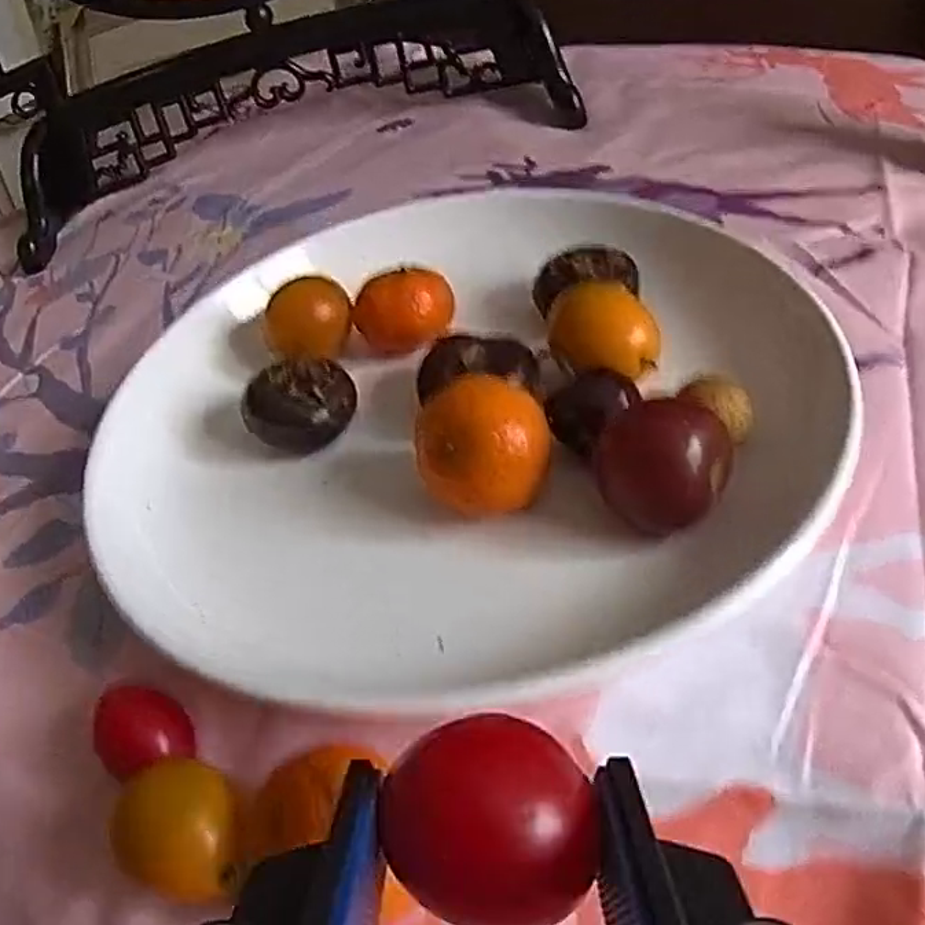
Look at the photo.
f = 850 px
[request] How much is the width of the red tomato at [488, 812]?
[reply] That'd be about 32 mm.
[request] Find the distance between the yellow fruit at [594, 329] and the camera.
[reply] Somewhere near 269 mm.
[request] Find the depth of the white plate.
[reply] Close to 253 mm.
[request] What's the distance from my viewpoint to the red tomato at [488, 812]?
[reply] It's roughly 105 mm from the lens.
